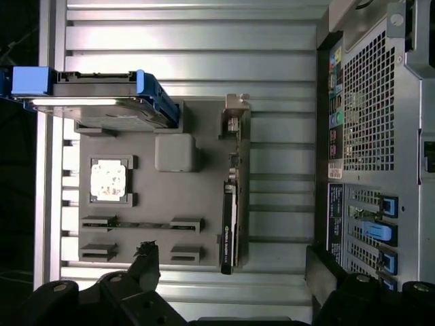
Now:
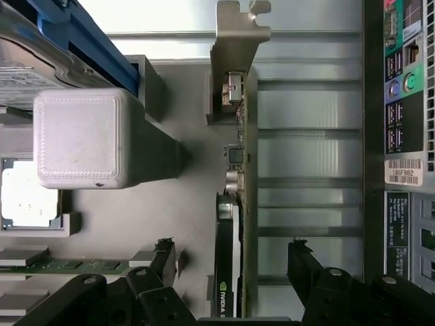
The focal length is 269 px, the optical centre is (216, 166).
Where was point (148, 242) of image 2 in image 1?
[179, 212]
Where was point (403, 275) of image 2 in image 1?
[338, 235]
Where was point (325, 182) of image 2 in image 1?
[293, 177]
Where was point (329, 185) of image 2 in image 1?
[295, 178]
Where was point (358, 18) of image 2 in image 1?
[315, 72]
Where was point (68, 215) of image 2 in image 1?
[131, 194]
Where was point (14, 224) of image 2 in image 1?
[98, 199]
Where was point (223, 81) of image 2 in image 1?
[228, 119]
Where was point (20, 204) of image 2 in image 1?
[102, 186]
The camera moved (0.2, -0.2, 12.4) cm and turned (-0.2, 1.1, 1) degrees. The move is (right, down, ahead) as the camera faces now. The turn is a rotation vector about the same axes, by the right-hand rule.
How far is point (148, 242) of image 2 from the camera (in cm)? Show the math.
Same point in image 1: (179, 212)
Lens distortion: small
With the camera's turn undone = (179, 212) rotated by (0.2, -1.1, -1) degrees = (175, 212)
Shift in y = 212 - 242 = -30 px
Pixels from centre = 212 - 166 = 46 px
Depth = (focal length * move down - pixels from centre * move ahead) / shift = (269 * (-0.2) - 46 * 12.4) / (-30) = (-53.8 - 570.4) / (-30) = -624.2 / (-30) = 20.8 cm
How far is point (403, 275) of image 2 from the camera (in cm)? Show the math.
Same point in image 1: (338, 235)
Lens distortion: small
With the camera's turn undone = (338, 235) rotated by (0.2, -1.1, -1) degrees = (333, 231)
Shift in x = 333 - 403 = -70 px
Pixels from centre = 333 - 216 = 117 px
Depth = (focal length * move right - pixels from centre * move ahead) / shift = (269 * 0.2 - 117 * 12.4) / (-70) = (53.8 - 1450.8) / (-70) = -1397 / (-70) = 20.0 cm
